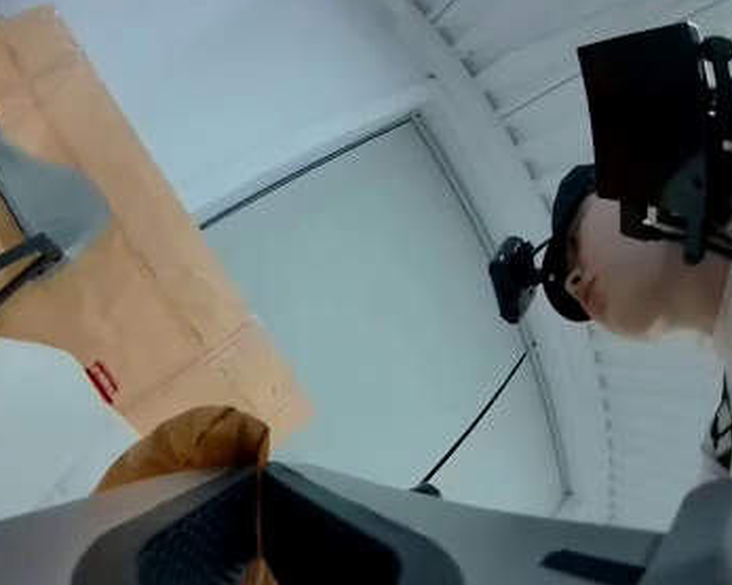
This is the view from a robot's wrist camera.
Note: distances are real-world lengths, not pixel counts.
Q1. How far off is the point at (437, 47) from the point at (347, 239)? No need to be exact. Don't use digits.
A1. one hundred thirty-nine centimetres

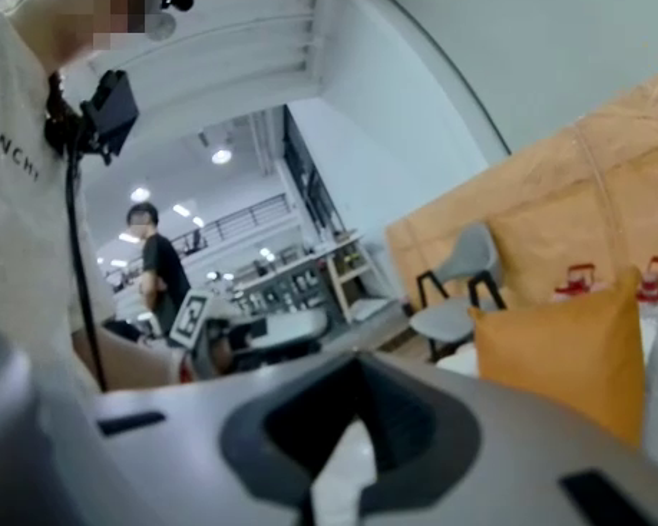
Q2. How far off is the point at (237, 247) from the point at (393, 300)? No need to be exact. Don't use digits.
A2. five hundred seventy centimetres

